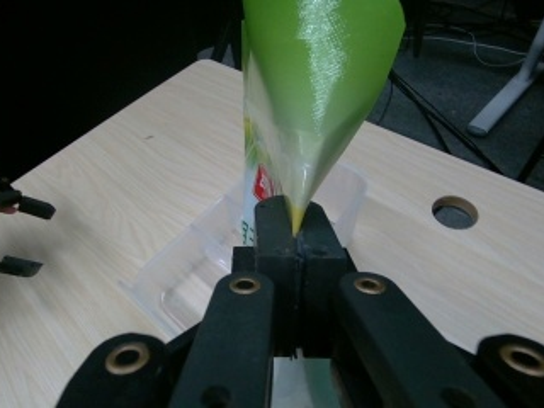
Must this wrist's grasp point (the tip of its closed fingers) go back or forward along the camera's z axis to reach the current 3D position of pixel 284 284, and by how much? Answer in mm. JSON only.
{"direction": "back", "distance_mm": 31}

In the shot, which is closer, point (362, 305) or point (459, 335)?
point (362, 305)

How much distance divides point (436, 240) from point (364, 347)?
1.290ft

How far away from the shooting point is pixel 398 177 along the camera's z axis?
0.480 m

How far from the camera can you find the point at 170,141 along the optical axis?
574mm

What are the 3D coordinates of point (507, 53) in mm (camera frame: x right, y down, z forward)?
(991, -635, 1604)

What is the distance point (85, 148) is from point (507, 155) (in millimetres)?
1294

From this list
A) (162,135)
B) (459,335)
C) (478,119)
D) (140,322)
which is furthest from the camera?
(478,119)

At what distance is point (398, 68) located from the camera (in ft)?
5.330

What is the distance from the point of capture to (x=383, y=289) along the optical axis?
0.072 metres

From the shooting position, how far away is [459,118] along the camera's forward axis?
1.399 meters

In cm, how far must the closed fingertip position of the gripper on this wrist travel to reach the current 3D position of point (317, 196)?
34.0

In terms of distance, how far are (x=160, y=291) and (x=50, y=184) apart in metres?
0.289

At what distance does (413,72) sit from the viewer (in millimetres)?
1597

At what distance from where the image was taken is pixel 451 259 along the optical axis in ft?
1.316

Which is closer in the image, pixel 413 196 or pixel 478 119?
pixel 413 196

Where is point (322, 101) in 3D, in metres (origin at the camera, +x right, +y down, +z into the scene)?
(0.011, -0.024, 0.086)

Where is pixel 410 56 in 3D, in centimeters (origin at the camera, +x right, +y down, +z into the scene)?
(61.3, -65.3, 166.8)

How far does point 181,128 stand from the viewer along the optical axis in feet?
1.946

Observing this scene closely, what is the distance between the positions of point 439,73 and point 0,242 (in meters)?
1.637

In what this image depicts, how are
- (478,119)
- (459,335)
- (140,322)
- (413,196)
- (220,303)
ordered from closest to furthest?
1. (220,303)
2. (459,335)
3. (140,322)
4. (413,196)
5. (478,119)

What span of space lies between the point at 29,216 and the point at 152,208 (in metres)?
0.187

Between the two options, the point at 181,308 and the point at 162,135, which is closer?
the point at 181,308

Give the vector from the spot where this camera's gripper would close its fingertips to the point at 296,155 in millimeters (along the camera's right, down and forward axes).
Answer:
(3, -20, -23)

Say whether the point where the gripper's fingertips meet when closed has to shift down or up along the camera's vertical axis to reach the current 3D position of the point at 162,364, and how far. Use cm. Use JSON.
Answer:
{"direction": "down", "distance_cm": 1.7}

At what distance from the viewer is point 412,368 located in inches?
2.08
